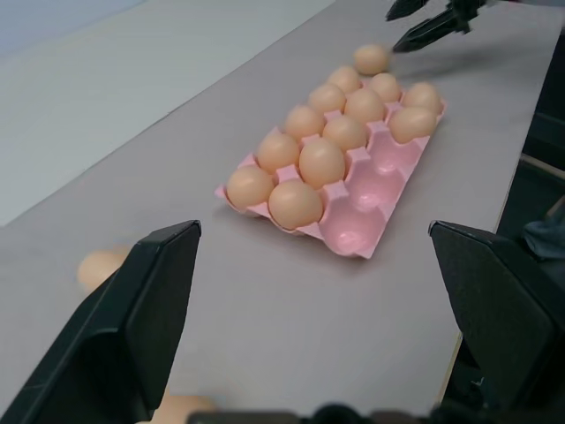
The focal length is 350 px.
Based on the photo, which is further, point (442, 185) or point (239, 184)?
point (442, 185)

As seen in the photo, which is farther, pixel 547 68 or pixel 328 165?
pixel 547 68

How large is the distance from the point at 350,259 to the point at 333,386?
9.4 cm

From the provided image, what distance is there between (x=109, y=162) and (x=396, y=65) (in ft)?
1.244

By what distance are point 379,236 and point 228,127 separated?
223 millimetres

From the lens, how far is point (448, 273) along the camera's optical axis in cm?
9.4

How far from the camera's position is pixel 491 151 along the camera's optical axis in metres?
0.343

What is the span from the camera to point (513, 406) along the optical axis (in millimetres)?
68

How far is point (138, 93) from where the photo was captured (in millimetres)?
460

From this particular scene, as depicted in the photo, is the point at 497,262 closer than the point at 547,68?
Yes

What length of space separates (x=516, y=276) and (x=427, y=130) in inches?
10.48

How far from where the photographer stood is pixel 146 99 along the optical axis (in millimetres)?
447

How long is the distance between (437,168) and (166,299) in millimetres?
315

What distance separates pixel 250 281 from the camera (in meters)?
0.258

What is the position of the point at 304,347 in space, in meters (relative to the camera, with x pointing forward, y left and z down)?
(0.222, -0.014, 0.086)

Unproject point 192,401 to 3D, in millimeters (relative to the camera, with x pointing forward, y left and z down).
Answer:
(181, 47, 99)

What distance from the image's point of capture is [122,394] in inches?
2.51

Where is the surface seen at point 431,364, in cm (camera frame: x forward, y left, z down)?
(21.0, -9.0, 9.2)

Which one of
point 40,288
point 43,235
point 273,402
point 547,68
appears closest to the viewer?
point 273,402

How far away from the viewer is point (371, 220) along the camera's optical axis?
0.266 m

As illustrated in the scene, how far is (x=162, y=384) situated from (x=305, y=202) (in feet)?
0.634

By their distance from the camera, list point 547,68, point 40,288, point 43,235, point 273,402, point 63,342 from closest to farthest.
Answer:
1. point 63,342
2. point 273,402
3. point 40,288
4. point 43,235
5. point 547,68

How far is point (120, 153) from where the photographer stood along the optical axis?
37.3cm
